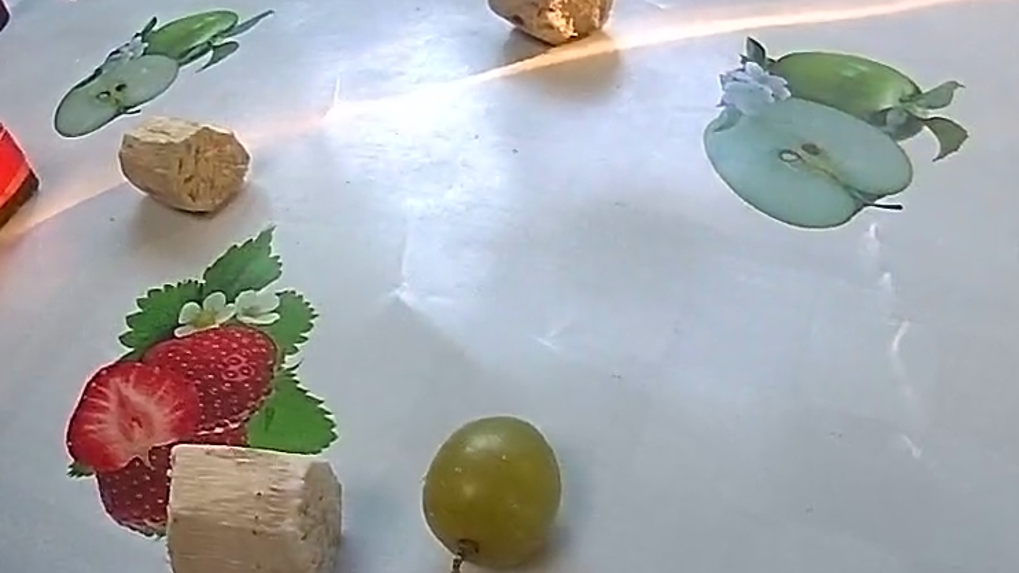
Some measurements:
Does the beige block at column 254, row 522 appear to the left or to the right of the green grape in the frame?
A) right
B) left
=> B
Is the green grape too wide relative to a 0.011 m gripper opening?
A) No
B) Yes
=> B
